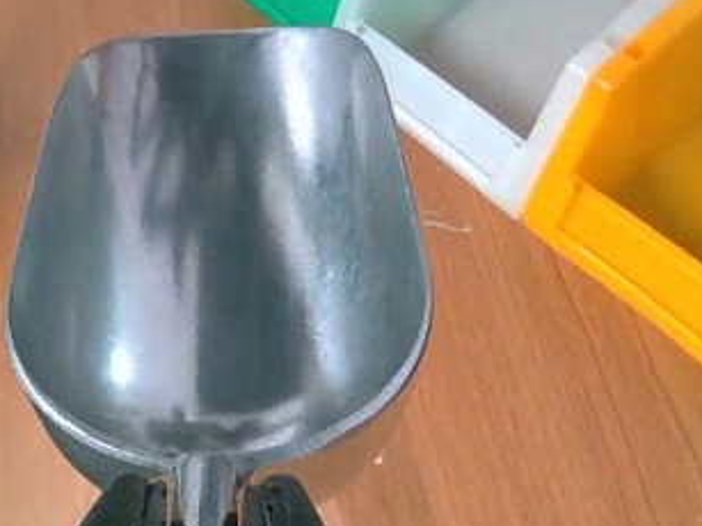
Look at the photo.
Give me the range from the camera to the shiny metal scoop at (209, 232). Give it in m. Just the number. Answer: 0.120
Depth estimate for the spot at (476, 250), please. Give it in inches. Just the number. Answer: 15.6
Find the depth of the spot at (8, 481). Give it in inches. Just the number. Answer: 15.7
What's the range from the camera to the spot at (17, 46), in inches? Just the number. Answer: 20.3
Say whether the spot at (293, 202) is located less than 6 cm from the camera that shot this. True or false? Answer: false
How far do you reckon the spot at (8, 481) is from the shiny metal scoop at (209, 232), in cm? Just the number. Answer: 32.9
